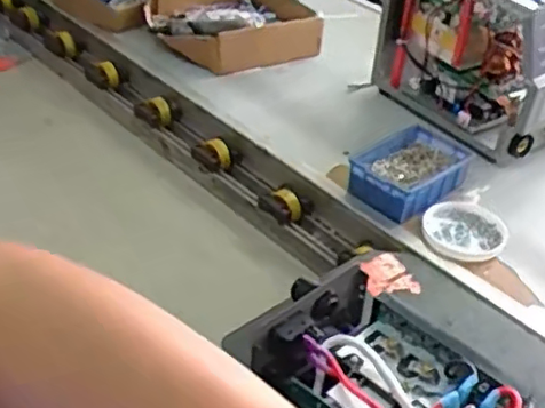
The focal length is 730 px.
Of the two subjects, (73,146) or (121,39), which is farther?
(121,39)

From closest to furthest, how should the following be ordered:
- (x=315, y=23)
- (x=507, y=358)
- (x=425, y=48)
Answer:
(x=507, y=358) < (x=425, y=48) < (x=315, y=23)

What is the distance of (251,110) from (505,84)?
0.391 meters

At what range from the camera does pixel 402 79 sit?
44.91 inches

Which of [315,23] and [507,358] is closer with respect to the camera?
[507,358]

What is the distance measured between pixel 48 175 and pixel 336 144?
0.446 m

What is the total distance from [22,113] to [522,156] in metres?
0.788

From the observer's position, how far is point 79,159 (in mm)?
1140

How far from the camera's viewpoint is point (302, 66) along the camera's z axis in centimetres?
124.8

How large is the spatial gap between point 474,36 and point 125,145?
0.538 meters

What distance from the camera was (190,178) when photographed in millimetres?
1069

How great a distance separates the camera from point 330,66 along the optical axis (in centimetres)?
123.6

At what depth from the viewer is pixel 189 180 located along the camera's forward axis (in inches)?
42.03

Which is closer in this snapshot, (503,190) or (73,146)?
(503,190)

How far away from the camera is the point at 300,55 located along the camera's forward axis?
124.6cm

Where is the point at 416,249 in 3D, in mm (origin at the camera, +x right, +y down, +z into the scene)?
(170, 54, 858)

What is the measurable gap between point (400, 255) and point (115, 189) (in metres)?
0.474

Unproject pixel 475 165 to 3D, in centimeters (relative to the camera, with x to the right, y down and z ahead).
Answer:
(27.7, -5.3, 98.5)

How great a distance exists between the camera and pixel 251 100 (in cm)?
118.1

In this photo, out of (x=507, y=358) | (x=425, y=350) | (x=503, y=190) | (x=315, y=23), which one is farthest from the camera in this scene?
(x=315, y=23)

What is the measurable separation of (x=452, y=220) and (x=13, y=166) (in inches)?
26.11

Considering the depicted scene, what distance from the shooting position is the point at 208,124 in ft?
3.656

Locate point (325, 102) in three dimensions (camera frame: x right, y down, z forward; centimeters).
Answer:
(8.7, -16.6, 118.8)
